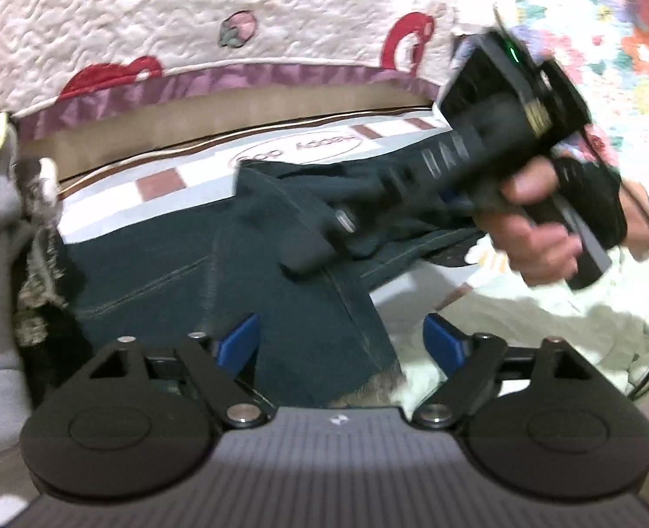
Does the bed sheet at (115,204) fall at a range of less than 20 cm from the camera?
nope
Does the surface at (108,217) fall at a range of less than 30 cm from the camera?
nope
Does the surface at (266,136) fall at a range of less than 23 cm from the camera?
nope
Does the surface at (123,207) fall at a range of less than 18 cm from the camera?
nope
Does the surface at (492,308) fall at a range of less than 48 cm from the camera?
yep
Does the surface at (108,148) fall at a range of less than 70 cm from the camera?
yep
